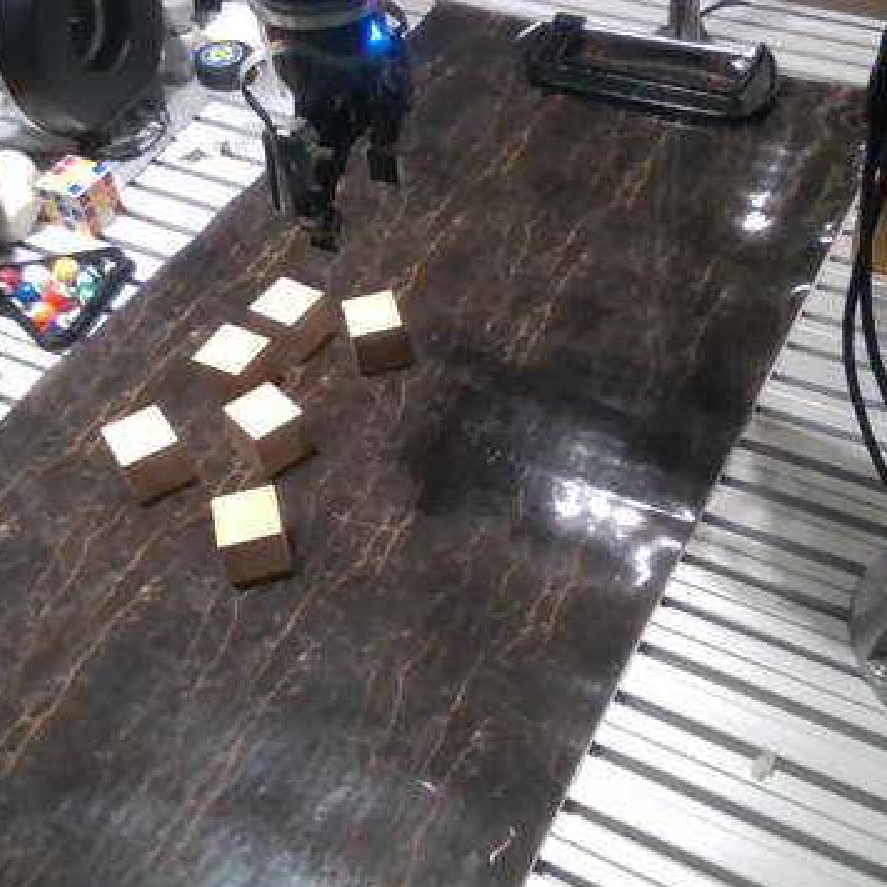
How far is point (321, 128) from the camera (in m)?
0.746
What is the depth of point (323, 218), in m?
0.789
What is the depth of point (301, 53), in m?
0.711
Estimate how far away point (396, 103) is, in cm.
83.6
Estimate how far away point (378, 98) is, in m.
0.782
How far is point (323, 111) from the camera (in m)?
0.742
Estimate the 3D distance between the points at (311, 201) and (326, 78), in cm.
8.0
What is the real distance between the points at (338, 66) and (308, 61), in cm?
1.9
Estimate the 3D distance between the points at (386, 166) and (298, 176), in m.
0.131
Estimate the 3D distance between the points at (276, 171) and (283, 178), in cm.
0.7
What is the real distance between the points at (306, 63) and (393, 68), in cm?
10.3
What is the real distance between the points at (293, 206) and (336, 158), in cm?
4.2
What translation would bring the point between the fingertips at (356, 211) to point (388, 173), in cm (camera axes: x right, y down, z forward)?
2.2, -3.2, 2.0
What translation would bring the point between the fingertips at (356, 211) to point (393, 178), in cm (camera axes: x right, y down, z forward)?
2.5, -2.9, 2.1
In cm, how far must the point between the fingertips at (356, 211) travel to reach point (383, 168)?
4.4
